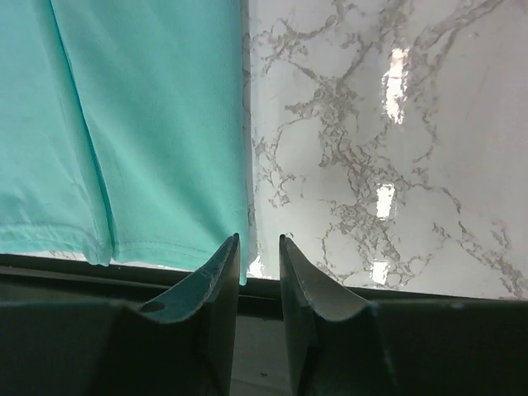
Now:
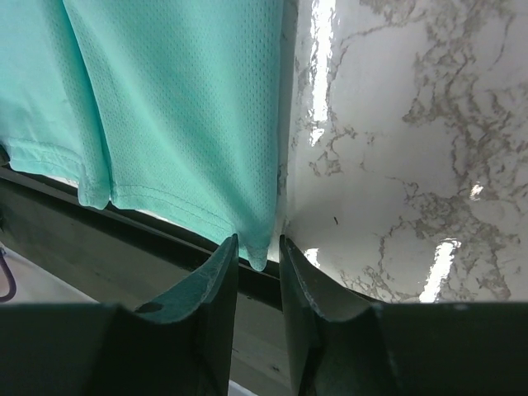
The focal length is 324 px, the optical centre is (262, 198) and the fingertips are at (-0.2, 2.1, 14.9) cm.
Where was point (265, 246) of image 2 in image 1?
[245, 264]
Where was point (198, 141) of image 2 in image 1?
[186, 196]
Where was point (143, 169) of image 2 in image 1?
[141, 227]
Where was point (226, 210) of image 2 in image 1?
[213, 245]
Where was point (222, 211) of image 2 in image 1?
[210, 247]
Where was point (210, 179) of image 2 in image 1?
[198, 222]
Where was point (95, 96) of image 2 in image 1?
[103, 177]
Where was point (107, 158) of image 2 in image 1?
[111, 224]
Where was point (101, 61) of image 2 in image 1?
[108, 150]
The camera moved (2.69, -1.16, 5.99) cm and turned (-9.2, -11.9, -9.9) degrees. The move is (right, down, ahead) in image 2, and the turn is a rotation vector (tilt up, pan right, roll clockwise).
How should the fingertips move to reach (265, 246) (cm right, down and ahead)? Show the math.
In image 1: (245, 264)
Lens distortion: small
With the camera's turn undone = (245, 264) rotated by (9.2, 11.9, 9.9) degrees = (306, 213)
Disparity in x = 306 - 265 = 41 px
Pixels from centre = 306 - 262 = 44 px
Depth = (focal length × move right - pixels from centre × move ahead) / disparity = (324 × 2.69 - 44 × 5.99) / 41 = (871.56 - 263.56) / 41 = 608 / 41 = 14.8 cm
Right of the camera = (x - centre x) × depth / focal length = (265 - 262) × 14.8 / 324 = 0.1 cm
Down from the camera = (y - centre y) × depth / focal length = (246 - 198) × 14.8 / 324 = 2.2 cm
Offset = (right, down, depth) - fingertips = (0.1, 2.2, 14.8) - (-0.2, 2.1, 14.9) = (0.3, 0.1, -0.1) cm
Would the fingertips close on that exact spot? yes
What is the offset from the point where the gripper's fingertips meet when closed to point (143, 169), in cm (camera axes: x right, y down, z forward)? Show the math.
In image 1: (141, 227)
Lens distortion: small
With the camera's turn undone = (141, 227) rotated by (9.2, 11.9, 9.9) degrees = (214, 160)
Disparity in x = 214 - 143 = 71 px
Pixels from centre = 214 - 262 = -48 px
Depth = (focal length × move right - pixels from centre × move ahead) / disparity = (324 × 2.69 - (-48) × 5.99) / 71 = (871.56 - (-287.52)) / 71 = 1159.08 / 71 = 16.3 cm
Right of the camera = (x - centre x) × depth / focal length = (143 - 262) × 16.3 / 324 = -6.0 cm
Down from the camera = (y - centre y) × depth / focal length = (169 - 198) × 16.3 / 324 = -1.5 cm
Offset = (right, down, depth) - fingertips = (-6.0, -1.5, 16.3) - (-0.2, 2.1, 14.9) = (-5.8, -3.6, 1.4) cm
Would the fingertips close on that exact spot? no
